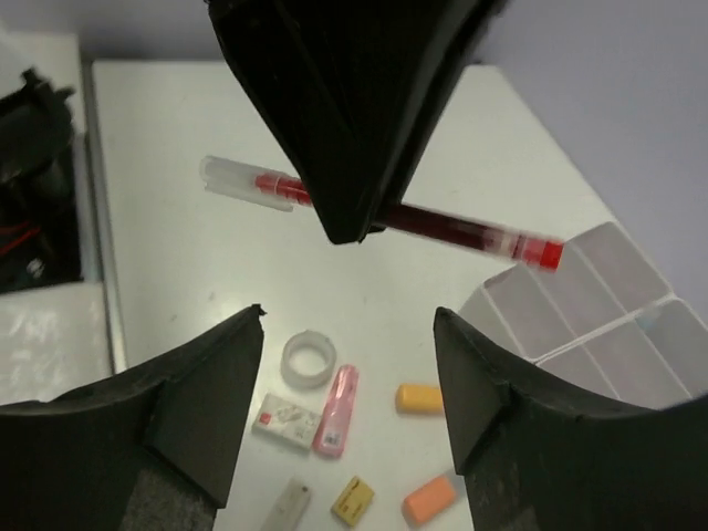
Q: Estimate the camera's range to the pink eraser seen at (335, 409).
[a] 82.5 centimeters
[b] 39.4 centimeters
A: [b]
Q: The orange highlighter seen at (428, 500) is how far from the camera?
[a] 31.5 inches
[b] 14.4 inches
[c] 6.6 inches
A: [b]
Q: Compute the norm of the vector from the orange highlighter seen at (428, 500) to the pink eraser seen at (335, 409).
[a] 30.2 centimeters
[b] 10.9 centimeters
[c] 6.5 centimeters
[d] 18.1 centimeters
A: [b]
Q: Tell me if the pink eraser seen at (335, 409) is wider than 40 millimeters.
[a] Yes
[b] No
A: [b]
